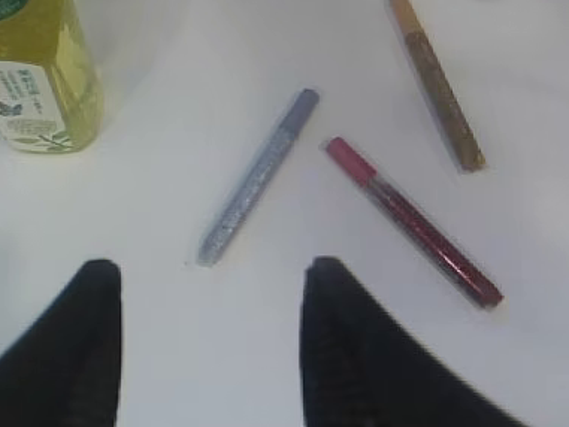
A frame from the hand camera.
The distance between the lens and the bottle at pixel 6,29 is 337 millimeters.
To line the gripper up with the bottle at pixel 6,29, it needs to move 92 millimeters left.
